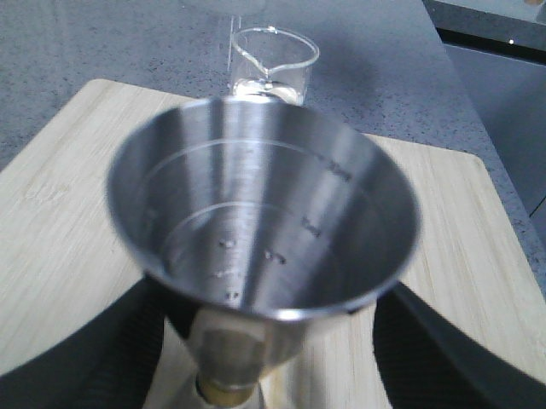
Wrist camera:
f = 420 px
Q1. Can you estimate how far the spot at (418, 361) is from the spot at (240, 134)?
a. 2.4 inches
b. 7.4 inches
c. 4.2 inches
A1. a. 2.4 inches

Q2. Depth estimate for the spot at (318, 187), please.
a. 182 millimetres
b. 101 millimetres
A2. b. 101 millimetres

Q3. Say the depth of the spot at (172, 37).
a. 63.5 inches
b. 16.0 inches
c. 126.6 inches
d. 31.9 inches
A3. b. 16.0 inches

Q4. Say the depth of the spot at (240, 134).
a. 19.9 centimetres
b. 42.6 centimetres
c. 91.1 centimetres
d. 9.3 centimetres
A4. d. 9.3 centimetres

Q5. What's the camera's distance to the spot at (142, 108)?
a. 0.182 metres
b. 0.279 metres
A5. b. 0.279 metres

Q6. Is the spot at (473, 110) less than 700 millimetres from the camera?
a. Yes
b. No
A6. a. Yes

